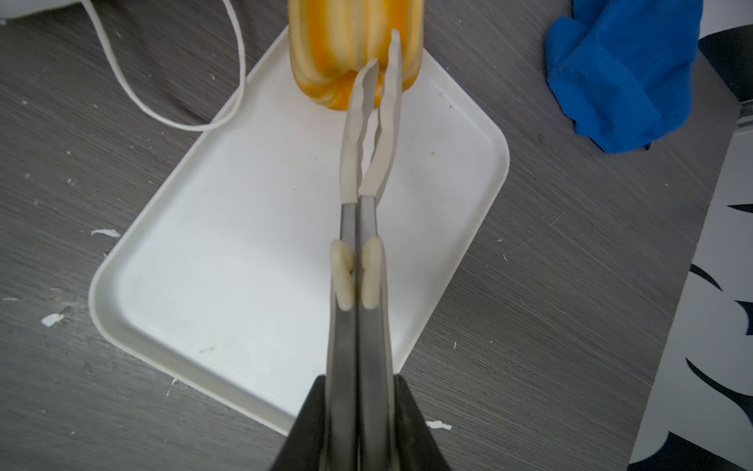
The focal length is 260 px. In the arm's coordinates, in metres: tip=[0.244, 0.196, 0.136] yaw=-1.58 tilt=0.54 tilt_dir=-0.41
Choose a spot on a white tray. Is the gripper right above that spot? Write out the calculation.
White tray: pixel (244, 244)
Where the gripper would land: (356, 389)
Offset right in the picture ~ -0.059 m
Offset up in the picture ~ 0.049 m
Picture right, in the arm's axes = (cos(yaw), sin(yaw)) = (cos(-1.58), sin(-1.58)) = (-0.009, -1.000)
Picture up, in the arm's axes = (-sin(yaw), cos(yaw)) = (1.000, -0.009)
Move = offset right * picture right + offset up * picture up = -0.059 * (-0.009, -1.000) + 0.049 * (1.000, -0.009) = (0.050, 0.059) m
Goal = tip + move = (0.244, 0.196) + (0.050, 0.059) = (0.294, 0.255) m
Distance to move = sqrt(0.050**2 + 0.059**2) = 0.077 m
Lined up (within 0.02 m)? 0.077 >= 0.02, so no
